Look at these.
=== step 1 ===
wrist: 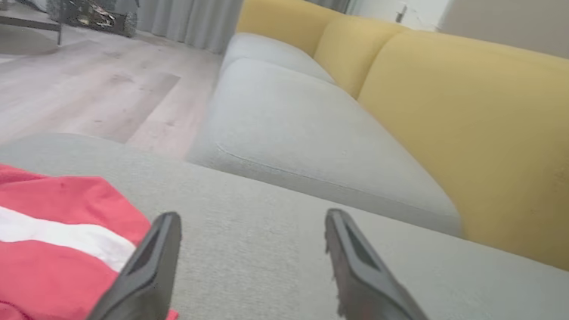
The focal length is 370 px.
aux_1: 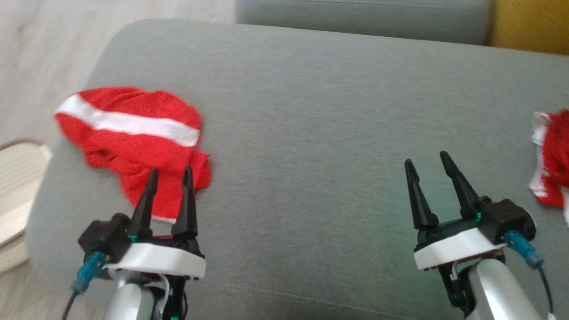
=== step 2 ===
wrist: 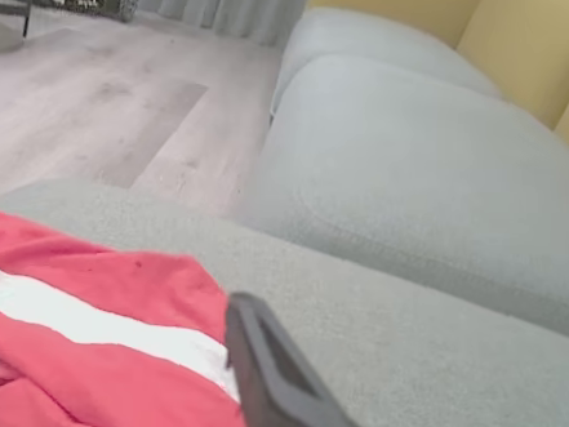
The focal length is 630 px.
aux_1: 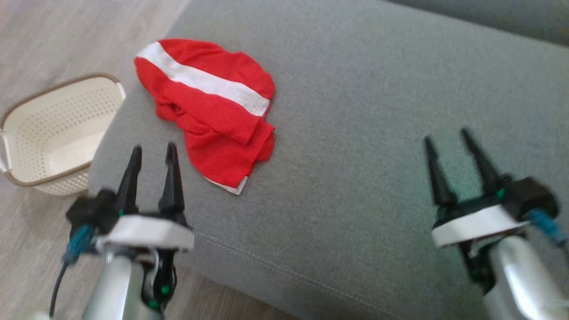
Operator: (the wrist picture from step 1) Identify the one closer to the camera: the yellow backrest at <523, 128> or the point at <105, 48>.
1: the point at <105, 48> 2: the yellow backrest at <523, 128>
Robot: 2
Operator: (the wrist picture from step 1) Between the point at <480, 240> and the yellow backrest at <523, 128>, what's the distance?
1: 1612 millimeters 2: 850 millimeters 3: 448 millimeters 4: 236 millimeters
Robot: 4
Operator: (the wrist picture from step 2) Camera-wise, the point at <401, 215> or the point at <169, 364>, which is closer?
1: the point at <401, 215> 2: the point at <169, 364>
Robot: 2
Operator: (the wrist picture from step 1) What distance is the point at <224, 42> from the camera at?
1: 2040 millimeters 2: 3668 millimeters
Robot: 2
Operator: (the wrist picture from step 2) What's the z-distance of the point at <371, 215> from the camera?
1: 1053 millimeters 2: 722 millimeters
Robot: 2
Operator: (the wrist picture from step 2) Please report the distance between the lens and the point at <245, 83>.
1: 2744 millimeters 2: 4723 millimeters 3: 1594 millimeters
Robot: 1
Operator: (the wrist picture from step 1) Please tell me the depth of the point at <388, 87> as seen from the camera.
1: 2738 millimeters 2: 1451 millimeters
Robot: 2
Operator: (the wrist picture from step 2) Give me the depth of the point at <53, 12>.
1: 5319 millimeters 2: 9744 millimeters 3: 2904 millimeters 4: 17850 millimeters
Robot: 3
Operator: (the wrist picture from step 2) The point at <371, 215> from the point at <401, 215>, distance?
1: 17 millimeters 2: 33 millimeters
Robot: 2
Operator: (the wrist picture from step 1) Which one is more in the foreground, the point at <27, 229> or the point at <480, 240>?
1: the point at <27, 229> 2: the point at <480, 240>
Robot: 1
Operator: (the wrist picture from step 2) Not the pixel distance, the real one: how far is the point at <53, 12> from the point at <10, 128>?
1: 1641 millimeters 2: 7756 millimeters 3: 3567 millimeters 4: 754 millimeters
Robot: 1
